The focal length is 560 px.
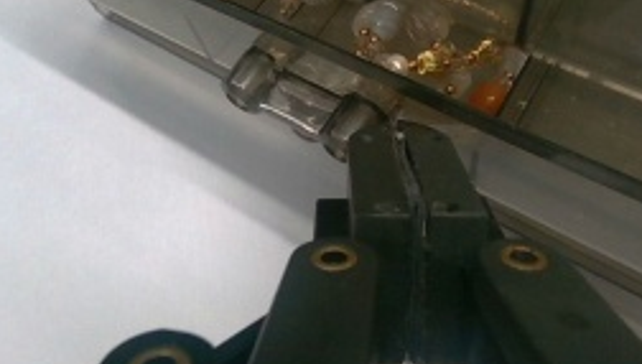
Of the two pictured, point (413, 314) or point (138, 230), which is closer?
point (413, 314)

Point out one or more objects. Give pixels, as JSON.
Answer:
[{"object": "clear drawer handle", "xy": [301, 95]}]

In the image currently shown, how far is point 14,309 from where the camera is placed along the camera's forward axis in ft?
0.550

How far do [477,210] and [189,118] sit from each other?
127 mm

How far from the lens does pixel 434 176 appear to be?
0.083 meters

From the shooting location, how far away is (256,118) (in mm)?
177

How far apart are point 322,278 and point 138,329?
0.107m

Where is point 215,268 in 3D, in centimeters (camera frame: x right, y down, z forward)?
(-3.0, 2.4, 16.1)

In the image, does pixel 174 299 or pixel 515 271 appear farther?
pixel 174 299

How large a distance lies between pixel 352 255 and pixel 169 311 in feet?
0.331

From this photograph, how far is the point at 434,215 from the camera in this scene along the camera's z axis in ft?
0.244

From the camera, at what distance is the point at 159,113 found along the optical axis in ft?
0.606

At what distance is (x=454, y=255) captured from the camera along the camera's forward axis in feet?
0.249

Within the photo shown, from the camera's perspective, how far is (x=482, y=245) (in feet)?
0.240

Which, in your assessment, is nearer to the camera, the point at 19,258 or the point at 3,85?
the point at 19,258

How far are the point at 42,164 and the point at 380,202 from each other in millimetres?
147

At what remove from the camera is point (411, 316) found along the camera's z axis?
7.9 cm

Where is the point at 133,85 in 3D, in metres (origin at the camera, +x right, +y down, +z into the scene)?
(-0.064, -0.034, 0.191)
